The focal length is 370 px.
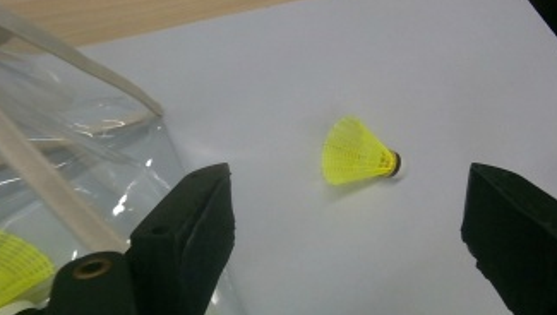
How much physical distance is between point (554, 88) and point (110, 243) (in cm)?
56.8

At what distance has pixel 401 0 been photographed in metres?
0.47

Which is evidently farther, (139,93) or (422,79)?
(422,79)

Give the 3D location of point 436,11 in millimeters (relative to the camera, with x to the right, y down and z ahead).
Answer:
(211, -196, 481)

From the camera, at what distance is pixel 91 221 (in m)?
0.11

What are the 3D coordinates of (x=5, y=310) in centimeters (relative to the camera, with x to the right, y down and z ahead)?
(-17.7, 10.0, 25.4)

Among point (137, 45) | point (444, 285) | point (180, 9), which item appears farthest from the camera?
point (180, 9)

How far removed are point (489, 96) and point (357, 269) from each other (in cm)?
28.5

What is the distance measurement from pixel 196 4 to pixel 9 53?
18.6 centimetres

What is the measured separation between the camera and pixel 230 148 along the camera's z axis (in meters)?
0.35

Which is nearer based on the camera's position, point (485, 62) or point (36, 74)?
point (36, 74)

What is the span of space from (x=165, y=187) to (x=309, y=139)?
0.14 meters

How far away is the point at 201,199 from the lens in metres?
0.08

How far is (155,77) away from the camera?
0.36m

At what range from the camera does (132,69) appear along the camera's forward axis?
0.36 meters

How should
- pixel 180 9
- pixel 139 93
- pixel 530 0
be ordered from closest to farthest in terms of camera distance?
pixel 139 93 → pixel 180 9 → pixel 530 0

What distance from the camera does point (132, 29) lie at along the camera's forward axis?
1.307 feet

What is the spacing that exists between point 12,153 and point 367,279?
11.07 inches

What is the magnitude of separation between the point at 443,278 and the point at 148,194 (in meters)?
0.28

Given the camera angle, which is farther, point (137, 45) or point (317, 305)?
point (137, 45)

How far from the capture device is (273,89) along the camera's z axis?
380 millimetres

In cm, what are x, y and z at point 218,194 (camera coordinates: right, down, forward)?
(-1.4, 0.9, 8.8)

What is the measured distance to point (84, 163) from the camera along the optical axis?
0.31 m
